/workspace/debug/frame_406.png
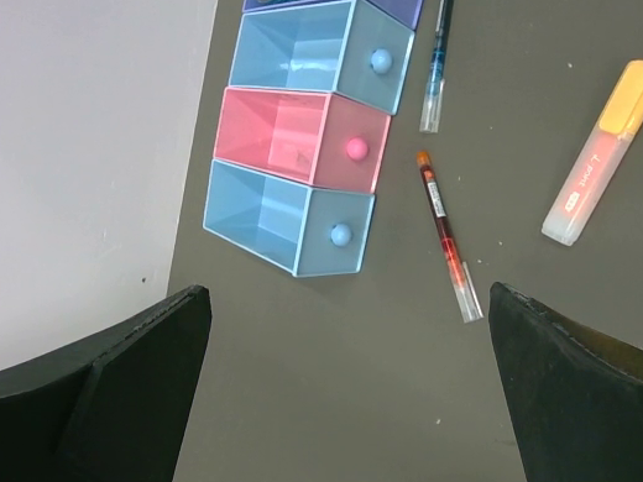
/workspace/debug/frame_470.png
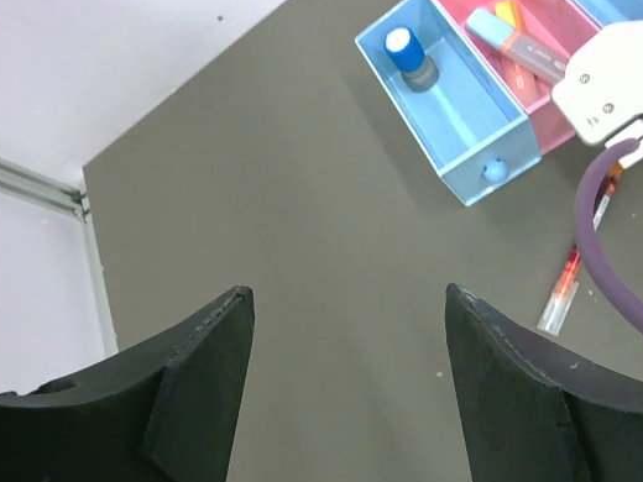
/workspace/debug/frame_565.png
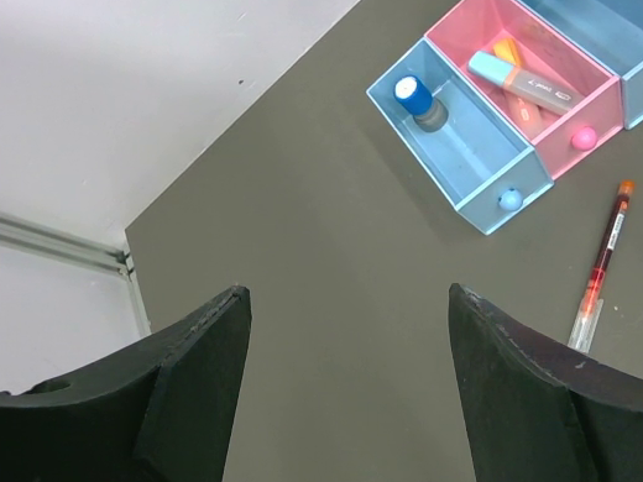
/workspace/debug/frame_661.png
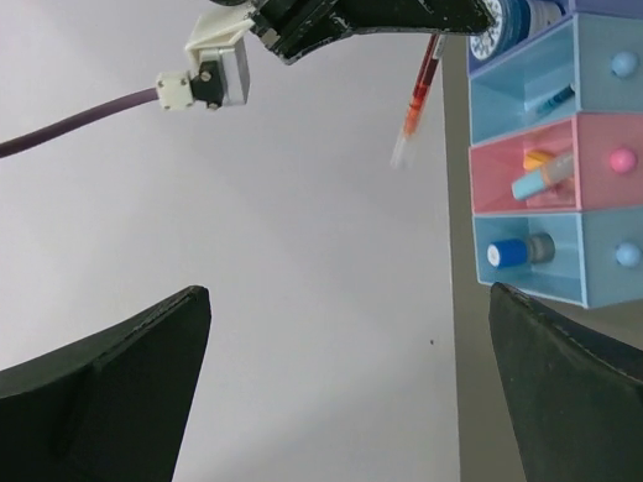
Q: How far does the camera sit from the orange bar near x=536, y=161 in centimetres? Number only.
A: 48.8
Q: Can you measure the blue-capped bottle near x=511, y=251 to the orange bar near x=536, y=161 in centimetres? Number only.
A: 9.8
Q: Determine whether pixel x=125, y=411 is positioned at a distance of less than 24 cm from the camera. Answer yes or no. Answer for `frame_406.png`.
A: yes
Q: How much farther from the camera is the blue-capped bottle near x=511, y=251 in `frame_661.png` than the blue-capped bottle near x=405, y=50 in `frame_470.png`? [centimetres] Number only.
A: 7.6
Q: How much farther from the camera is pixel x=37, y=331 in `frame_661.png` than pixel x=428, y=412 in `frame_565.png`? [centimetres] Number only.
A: 19.5
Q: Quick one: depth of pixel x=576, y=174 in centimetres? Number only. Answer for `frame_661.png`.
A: 36.0
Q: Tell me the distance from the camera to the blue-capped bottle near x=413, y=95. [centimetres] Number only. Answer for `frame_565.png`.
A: 44.2
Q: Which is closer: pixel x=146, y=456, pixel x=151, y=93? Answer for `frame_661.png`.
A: pixel x=146, y=456
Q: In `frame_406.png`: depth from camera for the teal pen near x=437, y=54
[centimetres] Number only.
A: 38.4
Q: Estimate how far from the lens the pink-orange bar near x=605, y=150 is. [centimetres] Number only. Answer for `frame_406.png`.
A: 28.6
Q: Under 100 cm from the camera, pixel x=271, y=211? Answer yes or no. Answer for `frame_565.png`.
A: yes
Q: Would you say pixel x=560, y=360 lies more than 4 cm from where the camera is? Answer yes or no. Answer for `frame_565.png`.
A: yes
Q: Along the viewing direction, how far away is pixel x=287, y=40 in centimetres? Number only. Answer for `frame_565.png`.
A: 61.7
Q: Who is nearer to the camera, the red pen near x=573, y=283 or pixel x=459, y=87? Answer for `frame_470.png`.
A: red pen near x=573, y=283
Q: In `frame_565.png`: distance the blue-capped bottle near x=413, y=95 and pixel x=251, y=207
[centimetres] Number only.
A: 25.8
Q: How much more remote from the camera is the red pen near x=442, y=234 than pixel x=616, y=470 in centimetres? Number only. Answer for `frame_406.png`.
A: 29.6
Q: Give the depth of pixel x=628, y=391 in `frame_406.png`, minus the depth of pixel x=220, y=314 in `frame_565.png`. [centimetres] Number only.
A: -4.9
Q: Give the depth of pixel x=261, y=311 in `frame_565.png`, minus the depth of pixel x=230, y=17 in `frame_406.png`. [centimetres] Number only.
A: -8.6
